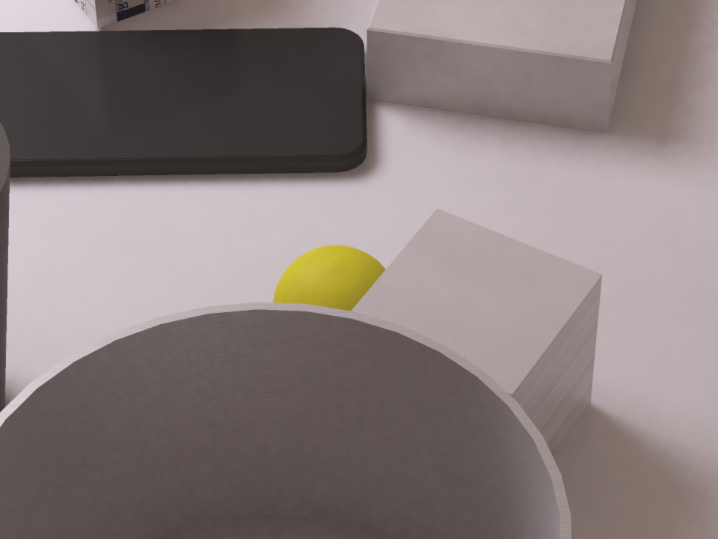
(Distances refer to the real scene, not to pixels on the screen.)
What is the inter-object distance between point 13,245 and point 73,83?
0.08m

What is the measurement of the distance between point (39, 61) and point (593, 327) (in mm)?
265

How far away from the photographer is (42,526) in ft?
2.42

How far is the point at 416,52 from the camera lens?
3.019 feet

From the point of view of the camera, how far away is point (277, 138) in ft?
3.00

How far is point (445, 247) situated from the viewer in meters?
0.80

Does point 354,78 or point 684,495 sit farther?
point 354,78

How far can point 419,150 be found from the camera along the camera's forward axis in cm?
92.1

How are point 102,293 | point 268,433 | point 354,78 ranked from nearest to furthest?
point 268,433 → point 102,293 → point 354,78

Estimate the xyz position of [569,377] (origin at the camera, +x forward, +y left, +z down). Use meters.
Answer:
(0.798, -0.068, 0.035)

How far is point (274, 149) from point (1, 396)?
0.513ft

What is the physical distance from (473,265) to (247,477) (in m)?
0.10

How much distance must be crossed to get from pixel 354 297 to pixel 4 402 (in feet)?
0.40

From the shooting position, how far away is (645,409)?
2.717 feet

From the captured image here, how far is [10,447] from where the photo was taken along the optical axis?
706 mm

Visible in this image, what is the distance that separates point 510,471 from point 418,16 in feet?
0.85

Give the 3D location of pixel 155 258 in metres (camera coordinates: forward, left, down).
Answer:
(0.881, 0.072, -0.004)

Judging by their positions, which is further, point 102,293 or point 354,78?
point 354,78

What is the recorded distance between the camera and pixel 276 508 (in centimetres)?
78.8

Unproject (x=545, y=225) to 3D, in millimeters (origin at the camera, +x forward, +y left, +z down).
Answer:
(892, -67, -16)

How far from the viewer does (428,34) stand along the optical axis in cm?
91.4

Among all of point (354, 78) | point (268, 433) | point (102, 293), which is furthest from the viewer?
point (354, 78)
